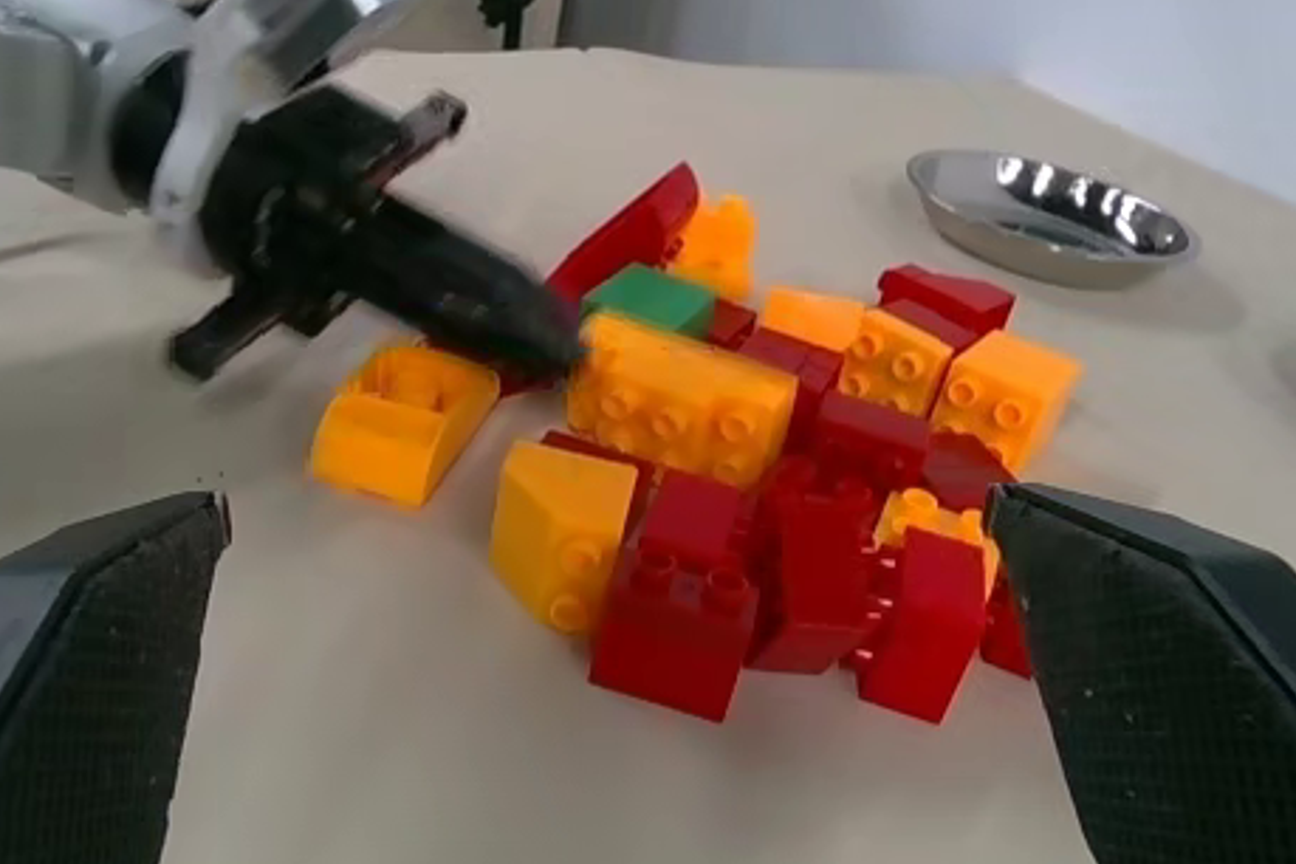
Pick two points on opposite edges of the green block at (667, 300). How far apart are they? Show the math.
Actual size ≈ 3.6 cm
Endpoints: (603, 285), (713, 312)
Size in the image = sqrt((713 - 603)^2 + (312 - 285)^2) = 113 px
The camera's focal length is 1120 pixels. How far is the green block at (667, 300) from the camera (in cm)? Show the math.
Depth = focal length * actual size / size in the image = 1120 * 3.6 / 113 = 35.7 cm
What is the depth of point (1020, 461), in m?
0.35
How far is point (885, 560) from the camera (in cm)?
26.3
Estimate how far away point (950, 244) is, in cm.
53.7
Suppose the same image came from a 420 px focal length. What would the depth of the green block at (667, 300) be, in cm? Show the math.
Depth = focal length * actual size / size in the image = 420 * 3.6 / 113 = 13.4 cm
